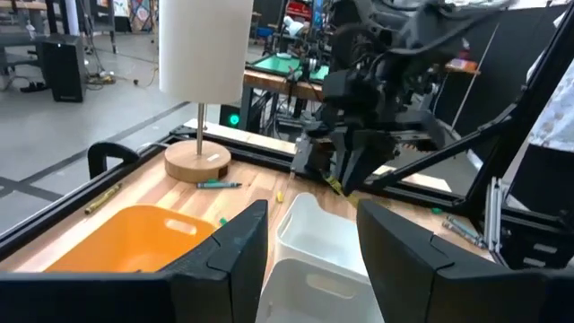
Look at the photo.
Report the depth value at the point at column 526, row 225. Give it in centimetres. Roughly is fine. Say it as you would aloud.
sixty-four centimetres
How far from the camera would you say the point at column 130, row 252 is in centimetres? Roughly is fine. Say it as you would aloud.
thirty-nine centimetres
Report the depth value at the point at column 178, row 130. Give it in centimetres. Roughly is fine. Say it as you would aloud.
seventy-five centimetres
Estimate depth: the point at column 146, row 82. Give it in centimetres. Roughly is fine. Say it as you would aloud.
three hundred ninety-six centimetres
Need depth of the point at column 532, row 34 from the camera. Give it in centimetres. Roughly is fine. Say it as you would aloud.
two hundred eighty-six centimetres
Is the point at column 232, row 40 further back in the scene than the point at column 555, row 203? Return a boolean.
false
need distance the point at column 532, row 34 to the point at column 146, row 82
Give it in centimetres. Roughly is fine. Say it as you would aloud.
four hundred fifty-one centimetres
